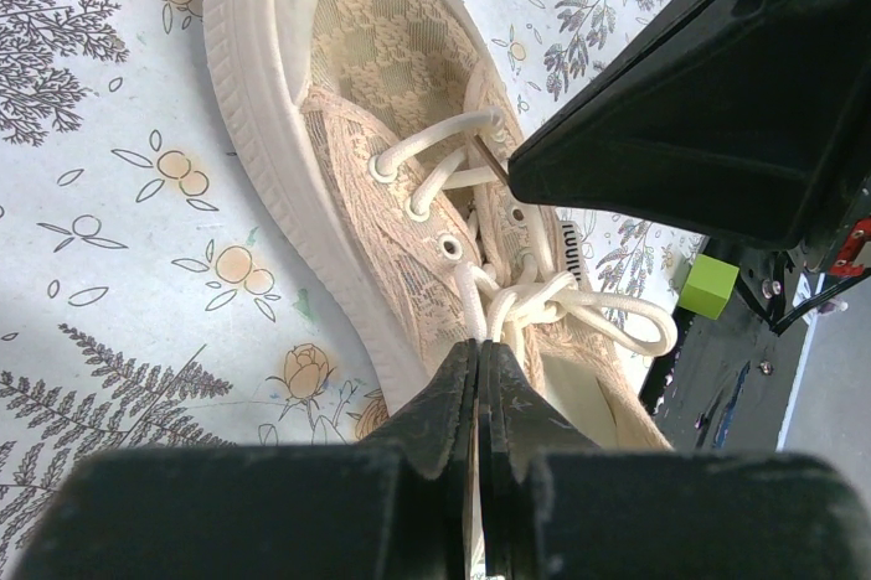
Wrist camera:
closer to viewer the small lime-green cube @ (711, 279) vs the shoe @ (345, 62):
the shoe
